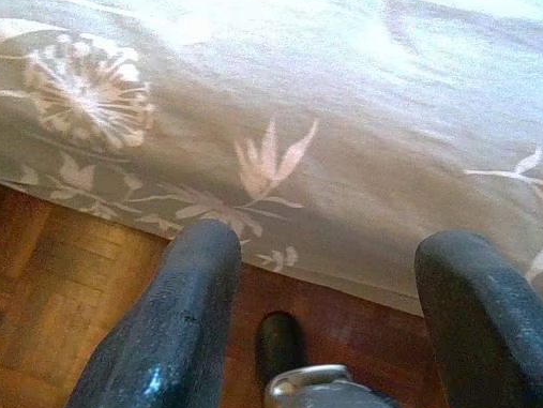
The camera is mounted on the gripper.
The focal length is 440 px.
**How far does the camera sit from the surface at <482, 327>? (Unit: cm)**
About 6.7 centimetres.

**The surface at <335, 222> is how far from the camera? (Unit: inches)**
About 11.0 inches.

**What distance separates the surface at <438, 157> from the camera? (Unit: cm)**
About 24.5 centimetres.

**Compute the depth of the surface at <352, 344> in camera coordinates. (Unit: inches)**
About 25.5 inches.

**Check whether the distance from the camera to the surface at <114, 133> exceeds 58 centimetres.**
No.

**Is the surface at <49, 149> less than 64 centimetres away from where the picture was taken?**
Yes.

